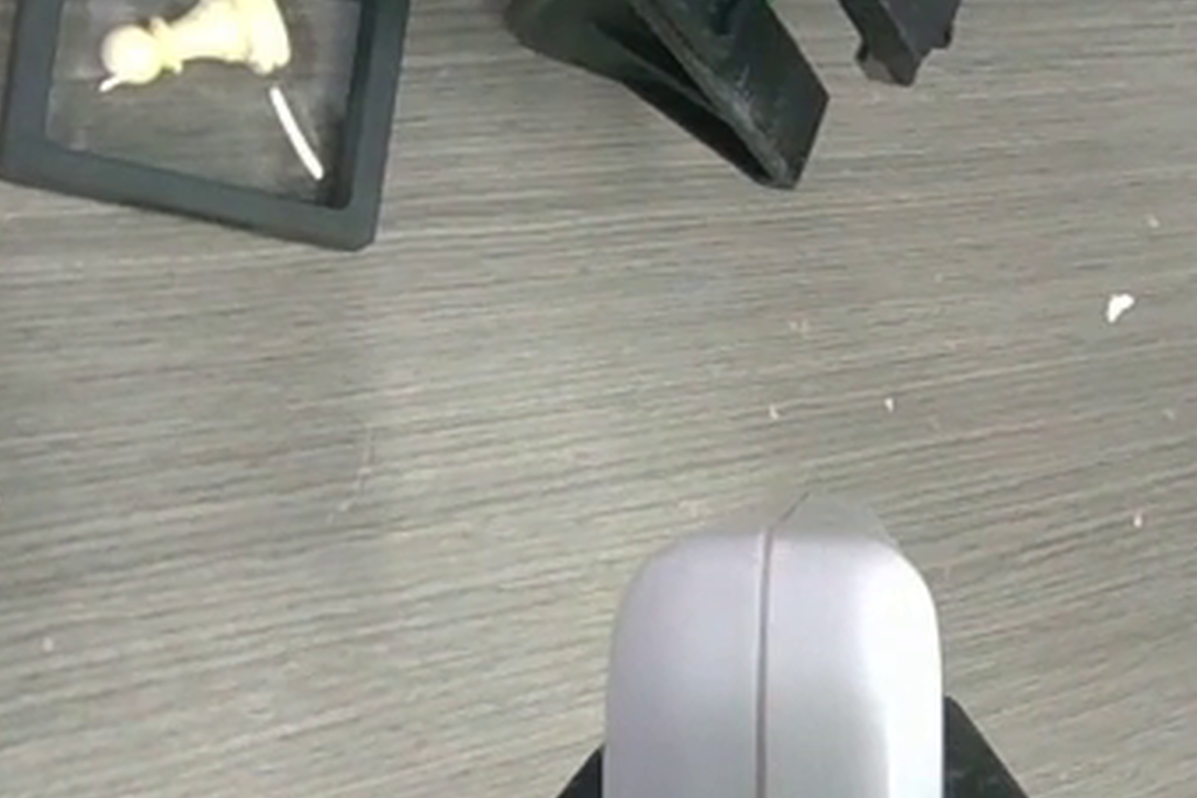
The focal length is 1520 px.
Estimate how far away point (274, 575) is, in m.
0.322
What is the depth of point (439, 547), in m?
0.340
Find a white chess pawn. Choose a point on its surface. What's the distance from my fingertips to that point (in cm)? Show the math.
Where the fingertips would meet: at (786, 715), depth ≈ 14.9 cm
White chess pawn: at (225, 33), depth ≈ 29.0 cm
Forward = object depth − fingertip depth = 29.0 − 14.9 = 14.1 cm
Right of the fingertips ≈ -11.1 cm
Down from the fingertips ≈ -11.4 cm
Straight-line distance = √(forward² + right² + down²) = √(14.1² + (-11.1)² + (-11.4)²) = 21.3 cm
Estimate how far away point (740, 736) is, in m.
0.071
